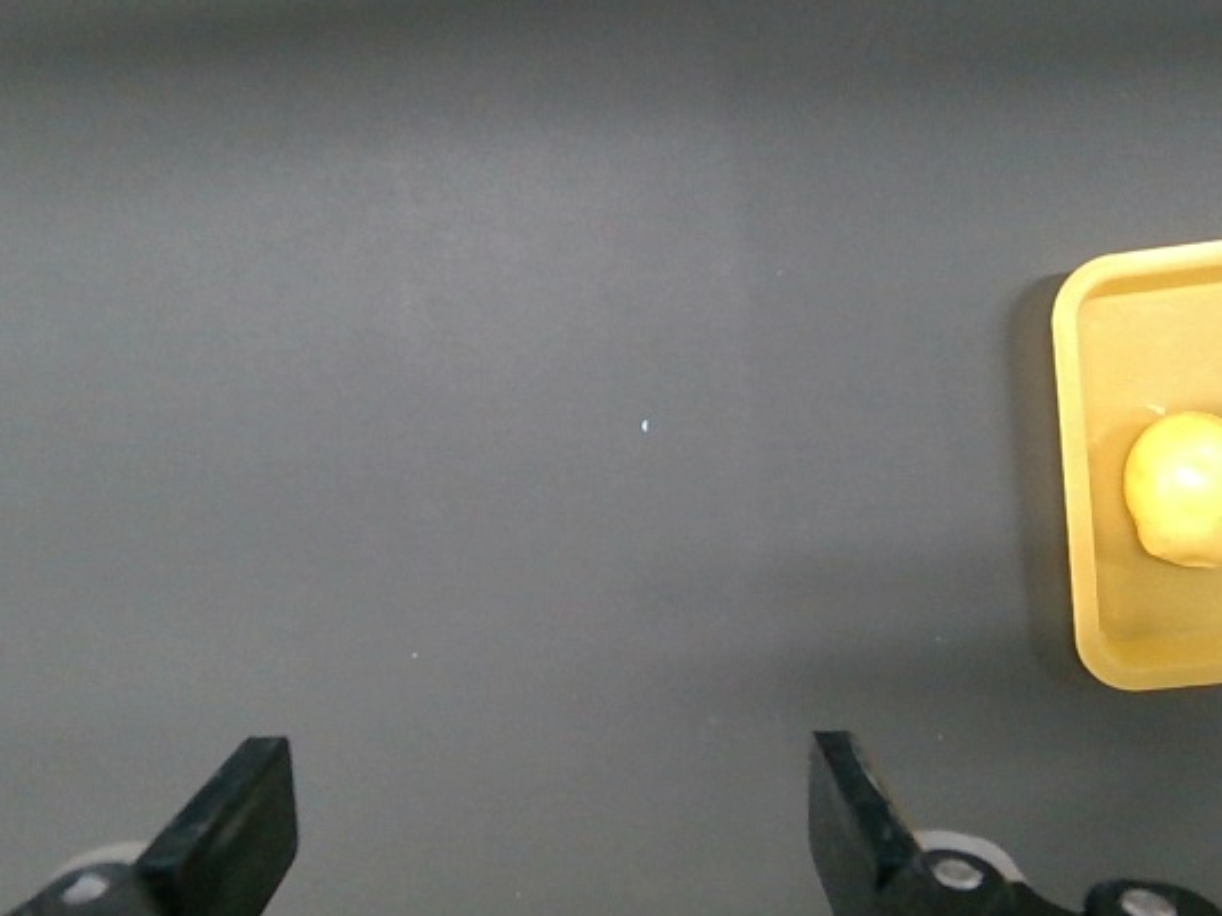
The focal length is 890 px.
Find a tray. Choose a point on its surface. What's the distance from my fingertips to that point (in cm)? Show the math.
Where the fingertips would meet: pixel (554, 792), depth ≈ 16.4 cm
Tray: pixel (1220, 327), depth ≈ 53.5 cm
Forward = object depth − fingertip depth = 53.5 − 16.4 = 37.1 cm
Right of the fingertips ≈ 38.3 cm
Down from the fingertips ≈ -14.1 cm
Straight-line distance = √(forward² + right² + down²) = √(37.1² + 38.3² + (-14.1)²) = 55.2 cm
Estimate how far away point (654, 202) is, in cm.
55.4
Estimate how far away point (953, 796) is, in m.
0.579
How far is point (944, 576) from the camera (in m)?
0.565
